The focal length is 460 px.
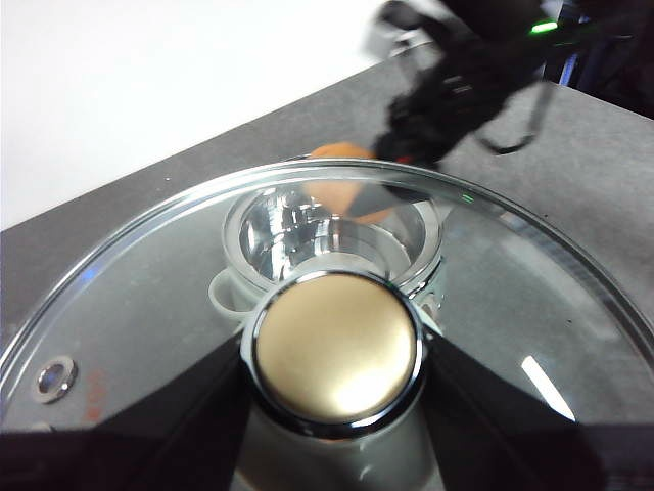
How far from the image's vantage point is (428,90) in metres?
0.365

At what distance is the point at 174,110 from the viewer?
78.4 cm

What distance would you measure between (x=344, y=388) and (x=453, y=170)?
72.0 cm

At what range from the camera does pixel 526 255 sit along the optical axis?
0.632 ft

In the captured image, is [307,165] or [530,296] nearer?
[307,165]

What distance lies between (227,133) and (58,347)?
73.8 cm

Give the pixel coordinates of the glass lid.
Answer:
(154, 308)

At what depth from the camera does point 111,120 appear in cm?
72.0

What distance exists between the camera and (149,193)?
75.1 centimetres

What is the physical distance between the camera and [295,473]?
0.105 m

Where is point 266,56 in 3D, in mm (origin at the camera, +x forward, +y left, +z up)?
(851, 125, 346)

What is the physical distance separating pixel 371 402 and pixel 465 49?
1.016 ft

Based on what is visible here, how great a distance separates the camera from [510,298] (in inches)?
22.86

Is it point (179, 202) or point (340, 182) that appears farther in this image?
point (340, 182)

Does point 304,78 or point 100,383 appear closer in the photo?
point 100,383

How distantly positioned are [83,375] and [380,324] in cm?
14.2

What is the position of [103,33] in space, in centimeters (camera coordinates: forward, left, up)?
(64.6, 32.0, 29.6)

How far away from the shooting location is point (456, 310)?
572mm
